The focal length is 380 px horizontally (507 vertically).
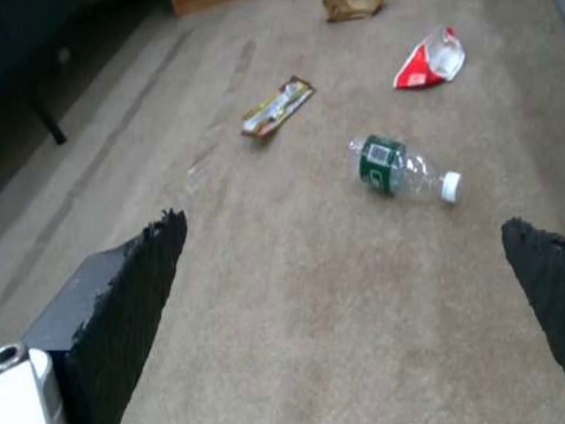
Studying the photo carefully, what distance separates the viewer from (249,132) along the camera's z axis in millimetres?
783

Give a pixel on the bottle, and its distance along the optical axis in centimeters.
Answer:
(402, 169), 55.4 centimeters

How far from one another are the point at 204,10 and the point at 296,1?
43.3 centimetres

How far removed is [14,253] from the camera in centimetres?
86.8

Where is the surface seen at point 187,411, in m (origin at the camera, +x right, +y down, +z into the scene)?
(-0.119, 0.191, 0.487)

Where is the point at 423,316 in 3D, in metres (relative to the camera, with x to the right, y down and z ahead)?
(0.174, 0.096, 0.453)

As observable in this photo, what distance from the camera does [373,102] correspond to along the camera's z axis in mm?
769

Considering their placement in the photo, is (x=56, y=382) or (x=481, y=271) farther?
(x=481, y=271)

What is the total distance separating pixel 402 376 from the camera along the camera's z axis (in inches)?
16.46

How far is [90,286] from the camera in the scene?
0.278ft

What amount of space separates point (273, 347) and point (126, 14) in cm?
174.9

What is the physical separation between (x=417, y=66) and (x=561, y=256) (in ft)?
2.407

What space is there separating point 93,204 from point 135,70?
58.6 centimetres

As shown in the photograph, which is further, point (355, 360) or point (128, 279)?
point (355, 360)

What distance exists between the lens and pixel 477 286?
451mm

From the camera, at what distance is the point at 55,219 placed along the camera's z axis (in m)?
0.901

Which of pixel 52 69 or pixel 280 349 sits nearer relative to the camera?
pixel 280 349

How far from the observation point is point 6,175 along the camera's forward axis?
1.146 metres
